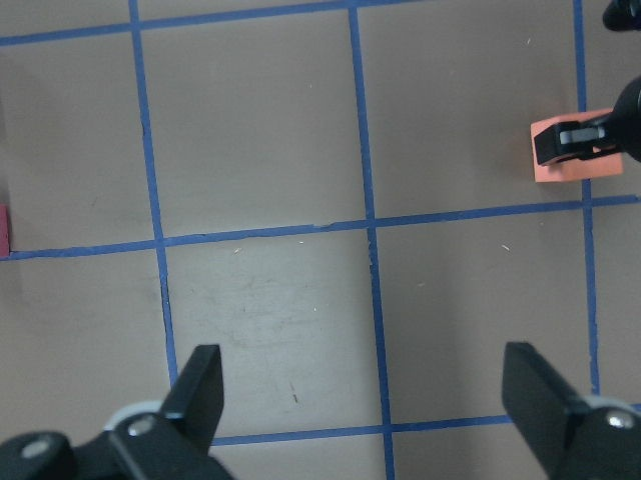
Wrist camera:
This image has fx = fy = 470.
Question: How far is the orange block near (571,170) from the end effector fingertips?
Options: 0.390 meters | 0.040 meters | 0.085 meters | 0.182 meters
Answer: 0.390 meters

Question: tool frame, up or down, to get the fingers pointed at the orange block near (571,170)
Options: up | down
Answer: up

